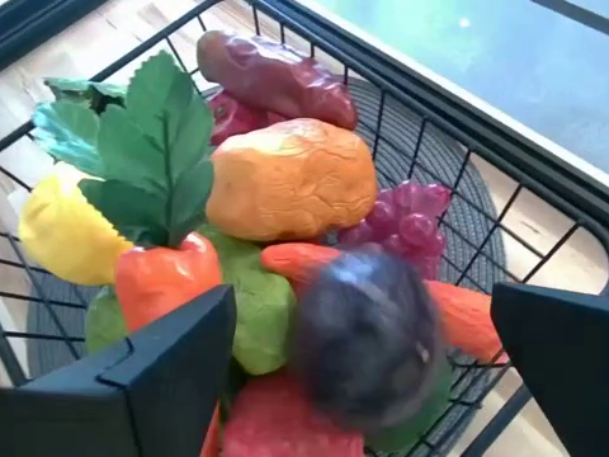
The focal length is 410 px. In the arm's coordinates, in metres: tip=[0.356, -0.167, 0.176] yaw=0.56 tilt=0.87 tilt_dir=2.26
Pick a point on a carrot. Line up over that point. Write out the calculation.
Carrot: pixel (292, 259)
Where the gripper would land: (376, 340)
Gap right in the image ≈ -0.037 m
Gap up in the image ≈ 0.042 m
Image right, in the arm's axes = (cos(yaw), sin(yaw)) = (cos(0.56), sin(0.56)) = (0.847, 0.531)
Image up, in the arm's axes = (-sin(yaw), cos(yaw)) = (-0.531, 0.847)
Move = gap right · image right + gap up · image up = -0.037 · (0.847, 0.531) + 0.042 · (-0.531, 0.847) = (-0.054, 0.016) m
Goal = tip + move = (0.356, -0.167) + (-0.054, 0.016) = (0.302, -0.151) m
Distance to move = √((-0.054)² + 0.016²) = 0.056 m
Lined up already (within 0.02 m)? 0.056 ≥ 0.02, so no
